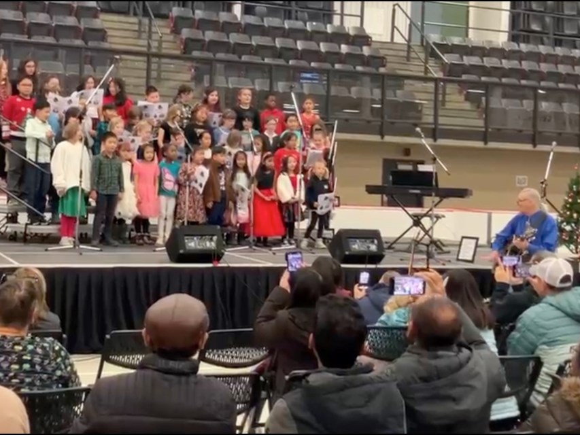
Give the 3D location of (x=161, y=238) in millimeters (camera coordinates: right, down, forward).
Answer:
(-1280, 207, 8662)

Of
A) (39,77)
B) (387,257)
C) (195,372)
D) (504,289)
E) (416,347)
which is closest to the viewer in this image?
(195,372)

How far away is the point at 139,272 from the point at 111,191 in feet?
5.16

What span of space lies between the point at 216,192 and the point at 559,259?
196 inches

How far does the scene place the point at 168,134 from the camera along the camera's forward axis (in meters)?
8.94

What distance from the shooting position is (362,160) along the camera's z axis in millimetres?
14299

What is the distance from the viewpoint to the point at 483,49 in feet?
53.4

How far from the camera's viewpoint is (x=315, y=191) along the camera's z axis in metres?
9.42

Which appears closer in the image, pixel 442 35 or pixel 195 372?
pixel 195 372

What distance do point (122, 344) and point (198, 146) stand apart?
5041 millimetres

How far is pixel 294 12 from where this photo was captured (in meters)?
17.3

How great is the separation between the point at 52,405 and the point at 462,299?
1976 millimetres

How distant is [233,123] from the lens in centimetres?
936

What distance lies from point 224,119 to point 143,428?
7.22 m

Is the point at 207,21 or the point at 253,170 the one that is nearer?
the point at 253,170

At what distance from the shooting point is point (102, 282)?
257 inches

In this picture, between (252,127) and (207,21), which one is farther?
(207,21)

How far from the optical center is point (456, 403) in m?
2.85

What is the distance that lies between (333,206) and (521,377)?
5843 mm

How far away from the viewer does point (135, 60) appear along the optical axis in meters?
11.7

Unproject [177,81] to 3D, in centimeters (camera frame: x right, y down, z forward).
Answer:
(-157, -188, 1206)

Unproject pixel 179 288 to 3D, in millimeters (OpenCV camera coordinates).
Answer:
(-868, 557, 6813)

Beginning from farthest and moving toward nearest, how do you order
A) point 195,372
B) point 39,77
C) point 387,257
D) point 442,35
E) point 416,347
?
point 442,35 → point 39,77 → point 387,257 → point 416,347 → point 195,372
